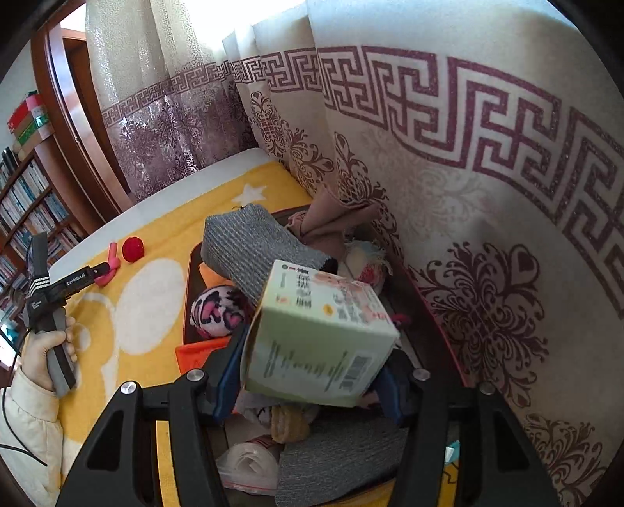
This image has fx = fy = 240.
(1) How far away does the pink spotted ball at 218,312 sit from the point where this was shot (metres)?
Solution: It's 0.142 m away.
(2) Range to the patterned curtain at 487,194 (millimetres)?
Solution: Around 85 mm.
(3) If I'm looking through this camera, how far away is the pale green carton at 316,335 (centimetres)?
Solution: Looks like 7.9 cm.
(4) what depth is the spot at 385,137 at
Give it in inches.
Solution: The camera is 4.6 in from the spot at 385,137.
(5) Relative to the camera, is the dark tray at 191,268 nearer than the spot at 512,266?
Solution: No.
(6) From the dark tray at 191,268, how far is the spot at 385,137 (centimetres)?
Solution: The distance is about 20.0 cm.
